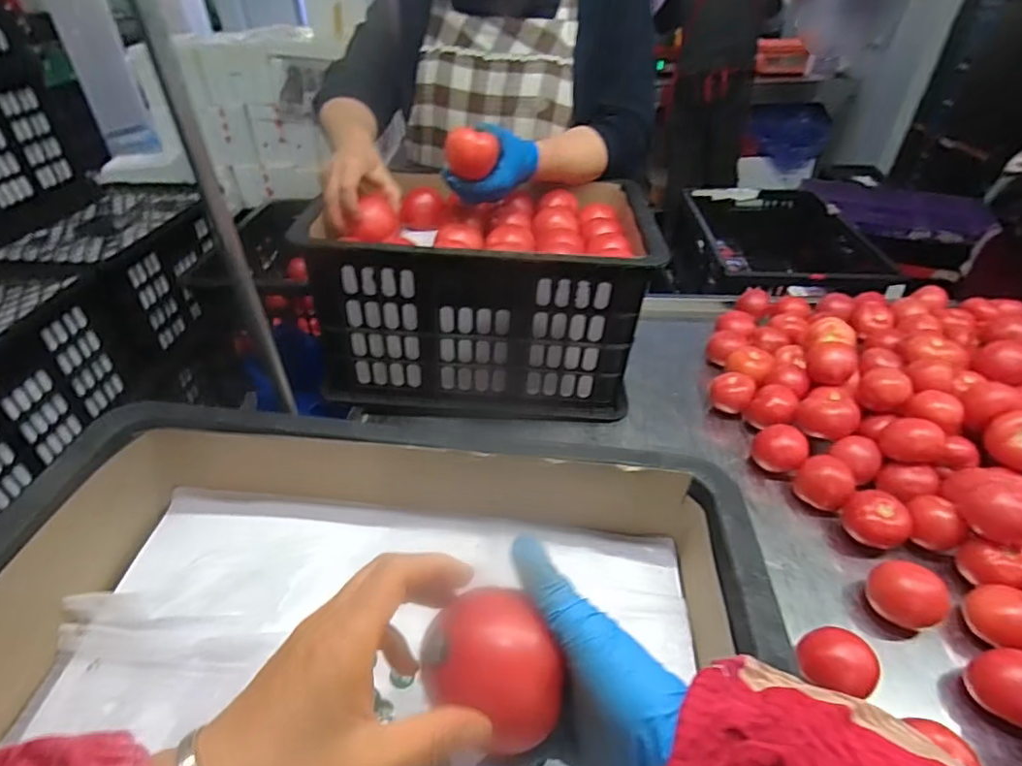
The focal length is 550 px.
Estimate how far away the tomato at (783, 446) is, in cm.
75.3
